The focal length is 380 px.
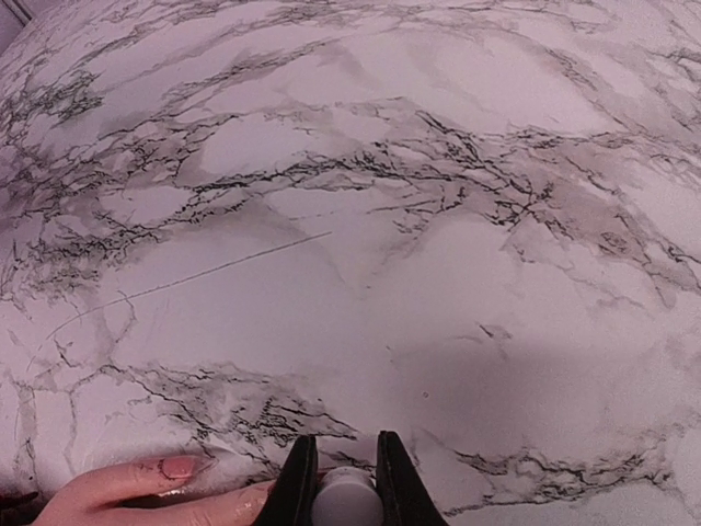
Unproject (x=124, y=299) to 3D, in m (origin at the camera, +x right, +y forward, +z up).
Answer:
(-0.115, 0.178, -0.021)

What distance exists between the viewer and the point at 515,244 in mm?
150

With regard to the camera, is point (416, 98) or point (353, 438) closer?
point (353, 438)

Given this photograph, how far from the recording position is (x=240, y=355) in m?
0.156

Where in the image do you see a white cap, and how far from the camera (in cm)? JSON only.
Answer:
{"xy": [345, 499], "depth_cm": 6.4}

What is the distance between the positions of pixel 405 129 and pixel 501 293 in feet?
0.306

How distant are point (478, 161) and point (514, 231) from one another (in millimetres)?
39

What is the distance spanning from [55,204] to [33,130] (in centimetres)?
14.2

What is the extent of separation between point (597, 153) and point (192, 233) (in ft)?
0.698

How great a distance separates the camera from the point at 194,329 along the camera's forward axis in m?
0.164

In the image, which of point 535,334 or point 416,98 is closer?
point 535,334

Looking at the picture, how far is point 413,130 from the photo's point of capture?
0.181 meters

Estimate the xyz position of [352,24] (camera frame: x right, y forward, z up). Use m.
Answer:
(0.007, 0.223, 0.160)

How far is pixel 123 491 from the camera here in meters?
0.123

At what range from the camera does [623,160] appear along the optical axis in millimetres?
153

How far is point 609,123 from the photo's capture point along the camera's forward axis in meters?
0.162

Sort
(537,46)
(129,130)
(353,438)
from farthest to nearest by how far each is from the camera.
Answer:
(129,130) > (537,46) > (353,438)

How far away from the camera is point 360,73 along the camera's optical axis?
0.665 ft
